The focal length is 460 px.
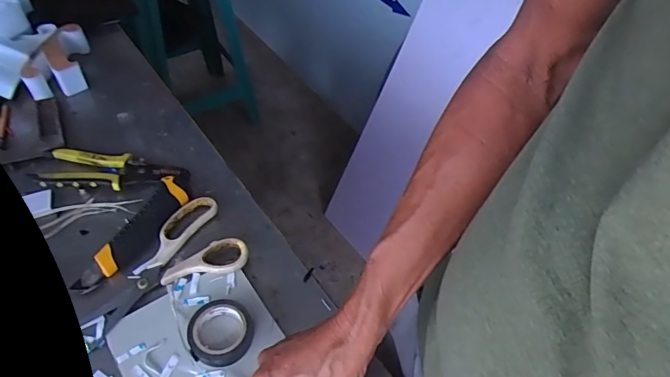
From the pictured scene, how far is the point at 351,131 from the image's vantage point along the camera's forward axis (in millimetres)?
1702

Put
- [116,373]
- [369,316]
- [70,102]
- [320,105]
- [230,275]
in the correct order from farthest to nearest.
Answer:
[320,105] → [70,102] → [230,275] → [116,373] → [369,316]

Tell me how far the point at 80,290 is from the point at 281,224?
1002 mm

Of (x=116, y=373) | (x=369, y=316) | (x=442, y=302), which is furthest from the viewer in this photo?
(x=116, y=373)

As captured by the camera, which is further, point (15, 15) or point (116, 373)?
point (15, 15)

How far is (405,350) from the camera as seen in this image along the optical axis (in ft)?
1.450

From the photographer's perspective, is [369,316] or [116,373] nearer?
[369,316]

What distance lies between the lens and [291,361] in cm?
34.2

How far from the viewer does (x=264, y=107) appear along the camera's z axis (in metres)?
1.700

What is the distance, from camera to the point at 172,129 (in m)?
0.629

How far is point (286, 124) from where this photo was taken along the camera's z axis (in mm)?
1709

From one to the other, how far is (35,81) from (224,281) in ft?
1.327

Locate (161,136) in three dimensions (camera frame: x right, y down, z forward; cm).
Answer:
(-23.3, -6.9, 61.4)

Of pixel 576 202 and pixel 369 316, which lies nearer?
pixel 576 202

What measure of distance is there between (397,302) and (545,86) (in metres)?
0.192

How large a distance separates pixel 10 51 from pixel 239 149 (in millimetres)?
994

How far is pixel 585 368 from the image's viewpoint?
0.201 metres

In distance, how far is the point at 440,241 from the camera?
13.58 inches

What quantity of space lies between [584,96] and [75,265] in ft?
1.575

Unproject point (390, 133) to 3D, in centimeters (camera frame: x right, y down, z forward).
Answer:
(14.4, -14.4, 119.3)

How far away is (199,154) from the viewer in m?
0.595

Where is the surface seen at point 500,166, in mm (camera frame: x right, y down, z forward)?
(123, -16, 340)

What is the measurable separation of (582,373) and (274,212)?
1320 mm
